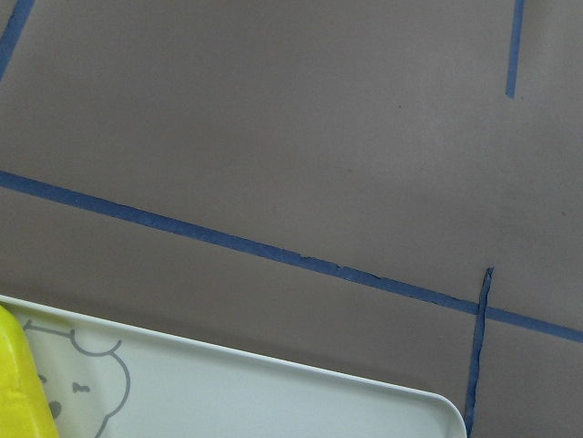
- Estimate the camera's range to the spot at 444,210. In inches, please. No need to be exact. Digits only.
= 14
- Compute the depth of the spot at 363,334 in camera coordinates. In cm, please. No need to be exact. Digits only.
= 33
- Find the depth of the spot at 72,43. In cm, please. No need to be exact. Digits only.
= 30
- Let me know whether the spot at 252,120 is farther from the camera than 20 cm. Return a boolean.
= True
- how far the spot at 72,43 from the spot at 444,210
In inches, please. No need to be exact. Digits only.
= 12
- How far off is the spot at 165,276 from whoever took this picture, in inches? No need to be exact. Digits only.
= 11
